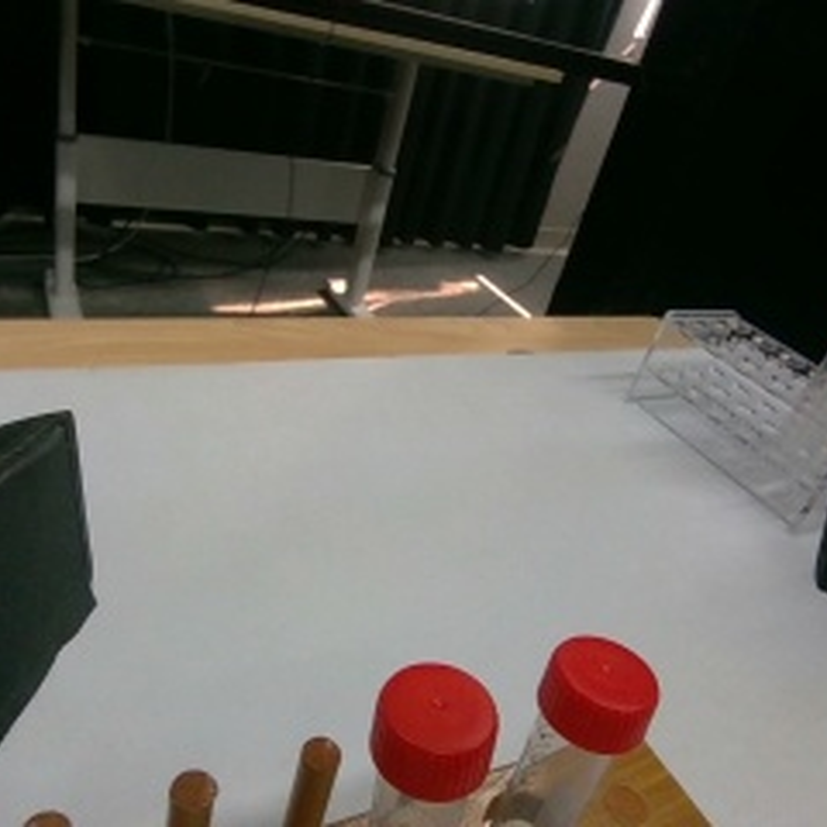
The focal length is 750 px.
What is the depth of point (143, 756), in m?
0.24
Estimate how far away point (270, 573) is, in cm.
32.6
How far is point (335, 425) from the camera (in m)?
0.44
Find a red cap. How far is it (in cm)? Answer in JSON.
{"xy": [435, 721], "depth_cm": 12.2}
